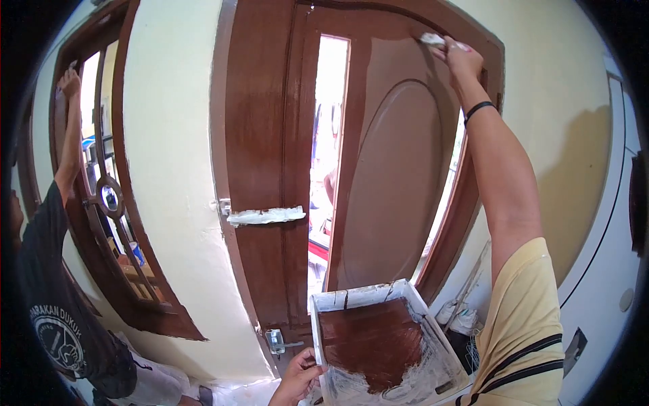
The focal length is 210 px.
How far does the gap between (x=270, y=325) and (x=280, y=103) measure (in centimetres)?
62.5

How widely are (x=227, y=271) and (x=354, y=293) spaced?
1.142 feet

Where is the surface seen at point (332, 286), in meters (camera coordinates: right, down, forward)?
(0.014, 0.247, 0.586)

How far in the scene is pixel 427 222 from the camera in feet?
1.921

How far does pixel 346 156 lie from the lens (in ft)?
1.357

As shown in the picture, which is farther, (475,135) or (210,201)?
(210,201)

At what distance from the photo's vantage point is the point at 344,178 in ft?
1.431

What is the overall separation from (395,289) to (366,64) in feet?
1.848

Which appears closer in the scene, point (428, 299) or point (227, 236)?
point (227, 236)

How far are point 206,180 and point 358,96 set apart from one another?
0.354m

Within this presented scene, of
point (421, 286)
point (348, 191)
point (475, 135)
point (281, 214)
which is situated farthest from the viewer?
point (421, 286)

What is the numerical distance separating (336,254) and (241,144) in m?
0.351

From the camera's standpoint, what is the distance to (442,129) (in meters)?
0.457

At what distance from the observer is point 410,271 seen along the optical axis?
674mm

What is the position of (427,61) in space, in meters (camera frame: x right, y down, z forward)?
(0.232, -0.331, 0.361)

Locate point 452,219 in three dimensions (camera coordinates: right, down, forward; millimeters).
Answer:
(429, 56, 629)

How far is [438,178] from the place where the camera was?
51.9 centimetres

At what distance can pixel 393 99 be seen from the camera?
38.5 cm

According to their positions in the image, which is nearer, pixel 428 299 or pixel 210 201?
pixel 210 201

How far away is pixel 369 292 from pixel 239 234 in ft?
1.182

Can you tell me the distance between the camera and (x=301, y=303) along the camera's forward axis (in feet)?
1.931

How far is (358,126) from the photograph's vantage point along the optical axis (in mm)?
391

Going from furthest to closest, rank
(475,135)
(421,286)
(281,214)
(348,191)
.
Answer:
(421,286) → (348,191) → (281,214) → (475,135)
